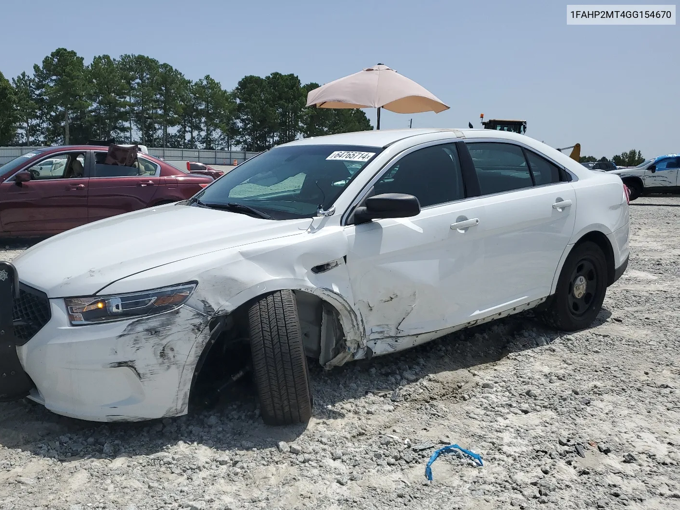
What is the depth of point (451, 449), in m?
3.12
